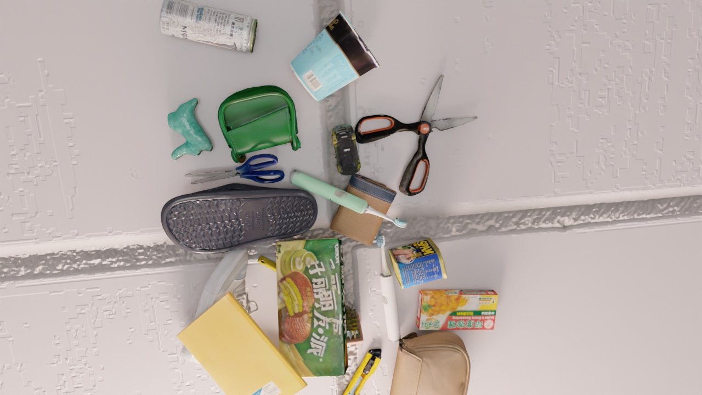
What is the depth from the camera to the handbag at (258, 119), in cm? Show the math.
Edge pixels: (220, 127), (295, 110)
Actual size parallel to the image plane ~ 13.2 cm
Size in pixels = sqrt((295 - 220)**2 + (127 - 110)**2) = 77 px
Focal length ~ 500 px
Distance = focal length * actual size / size in pixels = 500 * 13.2 / 77 = 85.7 cm
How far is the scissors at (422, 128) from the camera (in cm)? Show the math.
Edge pixels: (365, 143), (443, 74)
Actual size parallel to the image plane ~ 18.8 cm
Size in pixels = sqrt((443 - 365)**2 + (143 - 74)**2) = 104 px
Distance = focal length * actual size / size in pixels = 500 * 18.8 / 104 = 90.4 cm
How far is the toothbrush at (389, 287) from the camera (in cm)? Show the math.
Edge pixels: (381, 234), (394, 341)
Actual size parallel to the image plane ~ 20.8 cm
Size in pixels = sqrt((394 - 381)**2 + (341 - 234)**2) = 108 px
Distance = focal length * actual size / size in pixels = 500 * 20.8 / 108 = 96.3 cm
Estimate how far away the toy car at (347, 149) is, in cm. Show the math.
Edge pixels: (341, 124), (350, 175)
Actual size parallel to the image plane ~ 9.1 cm
Size in pixels = sqrt((350 - 341)**2 + (175 - 124)**2) = 52 px
Distance = focal length * actual size / size in pixels = 500 * 9.1 / 52 = 87.5 cm
